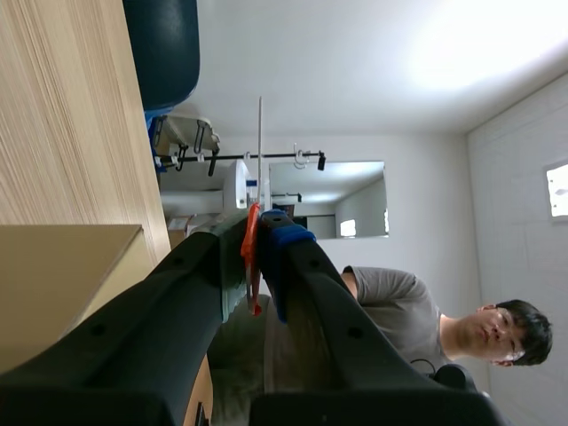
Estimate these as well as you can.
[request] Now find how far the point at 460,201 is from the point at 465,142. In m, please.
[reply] 0.45 metres
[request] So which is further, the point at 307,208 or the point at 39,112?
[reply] the point at 307,208
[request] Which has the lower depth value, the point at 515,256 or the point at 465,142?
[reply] the point at 515,256
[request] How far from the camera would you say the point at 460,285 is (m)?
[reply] 2.45 metres
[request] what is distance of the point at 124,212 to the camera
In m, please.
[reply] 0.43 metres
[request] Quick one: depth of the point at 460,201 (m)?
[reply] 2.50 metres
